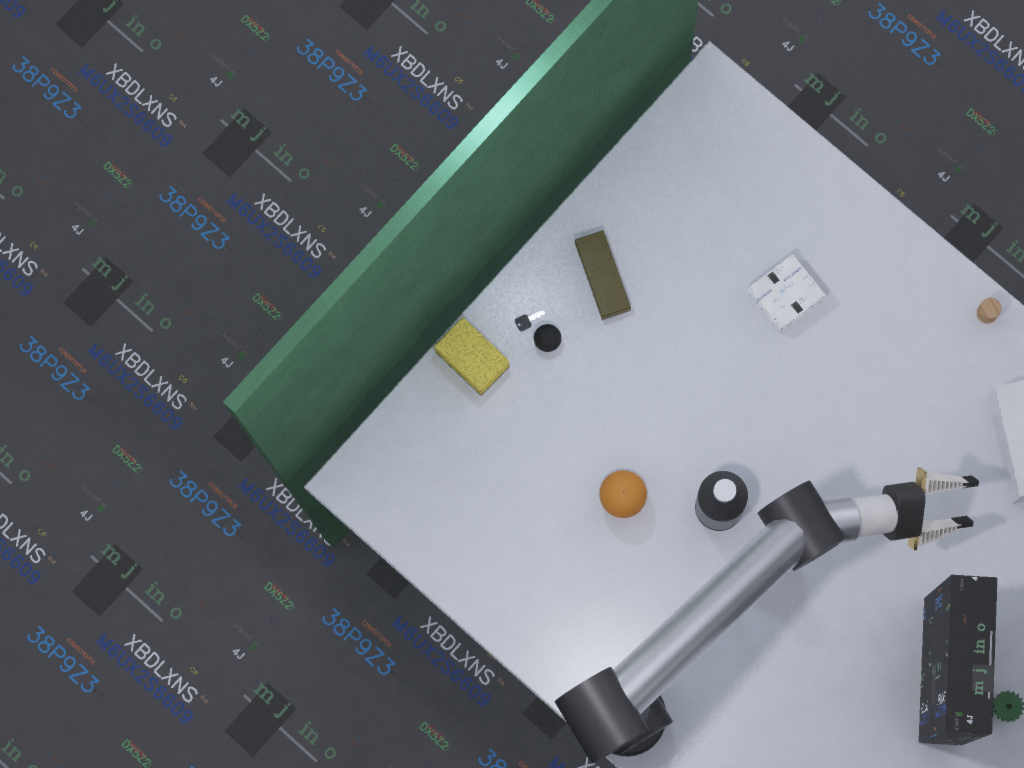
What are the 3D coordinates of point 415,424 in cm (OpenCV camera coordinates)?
(-13.7, 5.7, 398.7)

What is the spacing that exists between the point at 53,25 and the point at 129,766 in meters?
1.319

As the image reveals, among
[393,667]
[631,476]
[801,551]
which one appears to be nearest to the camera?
[801,551]

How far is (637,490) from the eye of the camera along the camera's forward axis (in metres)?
3.904

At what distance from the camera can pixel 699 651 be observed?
11.664 ft

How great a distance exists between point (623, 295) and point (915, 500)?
0.528 meters

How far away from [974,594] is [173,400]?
174.1cm

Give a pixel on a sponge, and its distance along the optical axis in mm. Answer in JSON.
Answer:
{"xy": [472, 356], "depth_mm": 3960}

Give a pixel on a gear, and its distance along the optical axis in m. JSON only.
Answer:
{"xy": [1011, 702], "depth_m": 3.879}

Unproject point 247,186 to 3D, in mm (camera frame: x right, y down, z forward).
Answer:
(-465, -347, 4944)

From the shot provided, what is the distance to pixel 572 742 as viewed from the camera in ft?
15.610

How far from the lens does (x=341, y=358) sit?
3742 millimetres

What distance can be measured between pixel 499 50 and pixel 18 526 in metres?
1.184

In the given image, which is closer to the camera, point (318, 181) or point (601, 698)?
point (601, 698)

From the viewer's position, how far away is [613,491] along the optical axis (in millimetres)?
3902

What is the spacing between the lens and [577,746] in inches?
187.26

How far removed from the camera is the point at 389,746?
476.4 cm

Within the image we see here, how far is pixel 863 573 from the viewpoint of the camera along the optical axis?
12.904 ft

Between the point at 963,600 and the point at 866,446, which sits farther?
the point at 866,446
